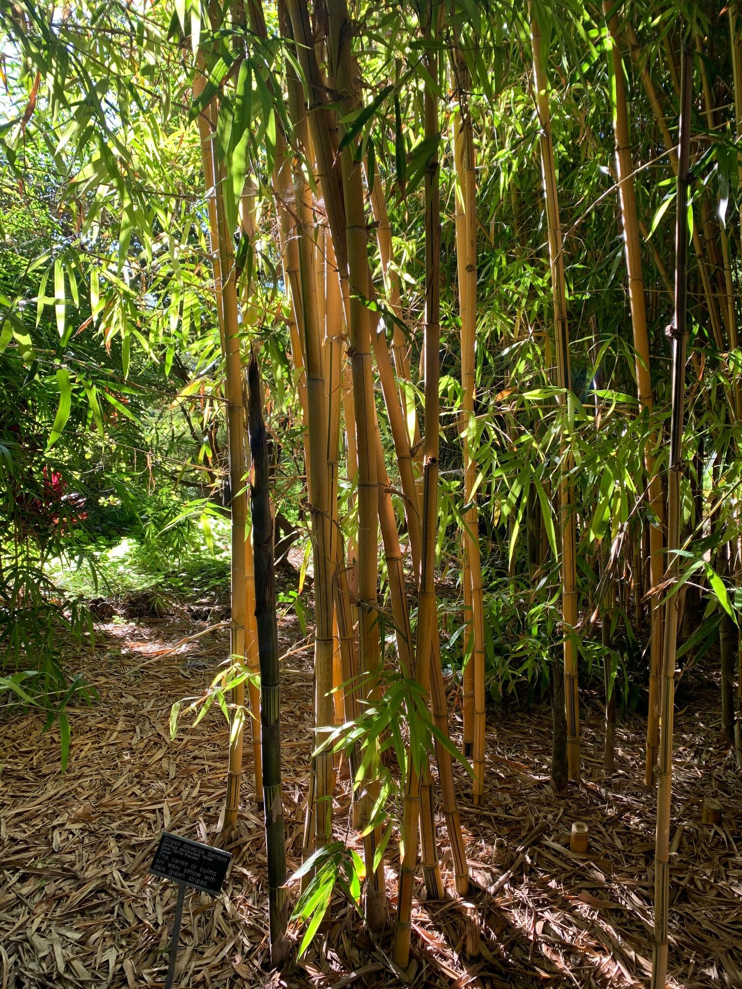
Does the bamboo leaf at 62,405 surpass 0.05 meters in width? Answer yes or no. No.
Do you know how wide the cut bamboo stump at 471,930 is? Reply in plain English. Roughly 0.04 meters.
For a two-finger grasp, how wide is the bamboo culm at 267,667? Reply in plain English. I'd put it at 0.04 meters.
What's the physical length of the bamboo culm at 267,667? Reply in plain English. I make the bamboo culm at 267,667 about 1.52 meters.
